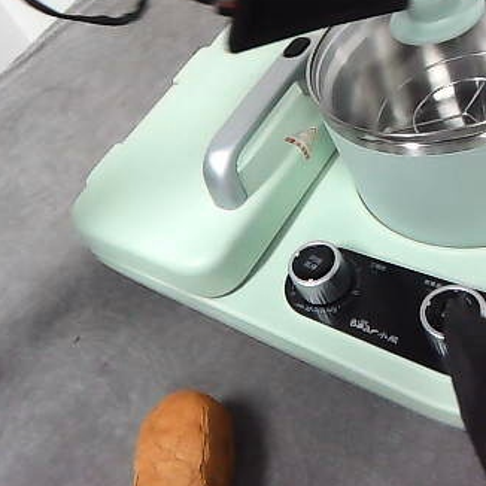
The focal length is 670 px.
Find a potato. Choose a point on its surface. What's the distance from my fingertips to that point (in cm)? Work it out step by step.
Where the fingertips would meet: pixel (217, 327), depth ≈ 12.3 cm
Potato: pixel (184, 458), depth ≈ 38.2 cm
Ahead = object depth - fingertip depth = 38.2 - 12.3 = 25.9 cm
Right of the fingertips ≈ -1.7 cm
Down from the fingertips ≈ 13.6 cm
Distance = sqrt(ahead^2 + right^2 + down^2) = sqrt(25.9^2 + (-1.7)^2 + 13.6^2) = 29.3 cm
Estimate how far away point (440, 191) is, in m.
0.355
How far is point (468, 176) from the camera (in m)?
0.341
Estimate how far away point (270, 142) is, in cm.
45.7
